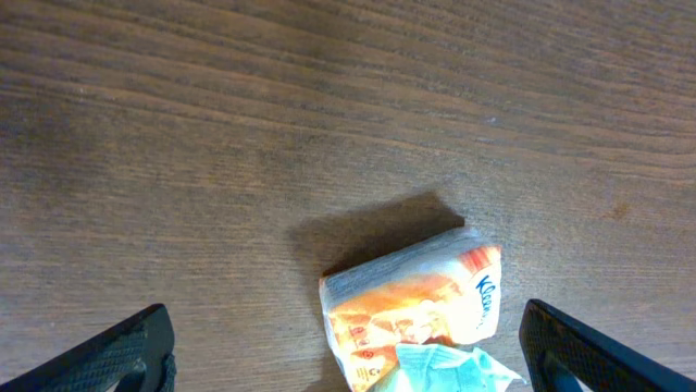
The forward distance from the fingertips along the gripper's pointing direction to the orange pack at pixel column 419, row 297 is 3.5 centimetres.
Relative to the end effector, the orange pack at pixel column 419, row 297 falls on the right.
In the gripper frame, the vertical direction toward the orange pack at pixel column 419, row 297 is down.
